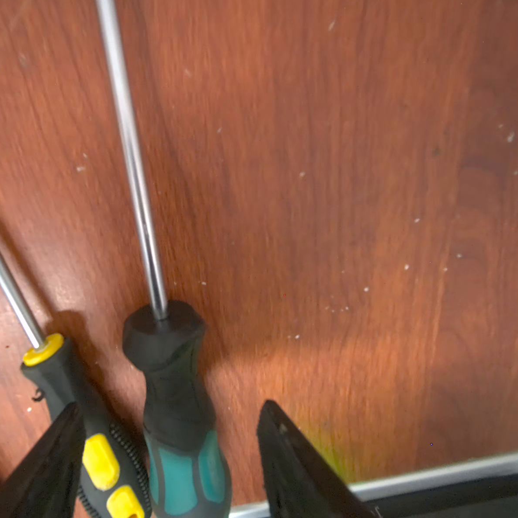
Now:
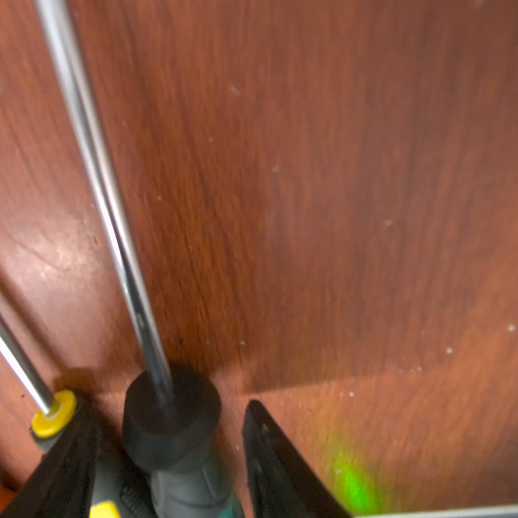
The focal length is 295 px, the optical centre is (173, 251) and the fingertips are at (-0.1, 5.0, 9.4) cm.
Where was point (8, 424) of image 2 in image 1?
out of view
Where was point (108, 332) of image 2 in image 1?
[91, 273]
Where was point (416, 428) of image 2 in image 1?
[356, 373]
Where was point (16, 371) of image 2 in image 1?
[12, 305]
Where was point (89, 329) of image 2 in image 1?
[77, 268]
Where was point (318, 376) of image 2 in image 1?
[268, 318]
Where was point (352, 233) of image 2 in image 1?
[278, 182]
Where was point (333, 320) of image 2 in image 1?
[273, 260]
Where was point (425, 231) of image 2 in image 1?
[328, 182]
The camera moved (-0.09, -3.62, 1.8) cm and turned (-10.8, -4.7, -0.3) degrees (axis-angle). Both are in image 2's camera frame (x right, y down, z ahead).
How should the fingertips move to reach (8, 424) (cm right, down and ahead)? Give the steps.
Match in image 1: out of view, so can't triangulate
Depth by eye ≈ 11.2 cm
Right of the camera ≈ -6.3 cm
Down from the camera ≈ 6.2 cm
Offset = (right, down, depth) − fingertips = (-6.3, 6.2, 11.2) − (-0.1, 5.0, 9.4) = (-6.2, 1.2, 1.8) cm
Between the fingers? no
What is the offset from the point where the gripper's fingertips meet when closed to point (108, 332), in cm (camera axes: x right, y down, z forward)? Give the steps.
Match in image 1: (91, 273)
Lens distortion: small
Without the rotation = (91, 273) rotated by (10.8, 4.7, 0.3) degrees = (116, 217)
Shift in y = 217 − 332 = -115 px
Pixels from centre = 217 − 251 = -34 px
Depth = (focal length × move down − pixels from centre × move ahead) / shift = (295 × (-3.62) − (-34) × 1.8) / (-115) = (-1067.9 − (-61.2)) / (-115) = -1006.7 / (-115) = 8.8 cm
Right of the camera = (x − centre x) × depth / focal length = (108 − 173) × 8.8 / 295 = -1.9 cm
Down from the camera = (y − centre y) × depth / focal length = (332 − 251) × 8.8 / 295 = 2.4 cm
Offset = (right, down, depth) − fingertips = (-1.9, 2.4, 8.8) − (-0.1, 5.0, 9.4) = (-1.8, -2.6, -0.6) cm
Between the fingers? no
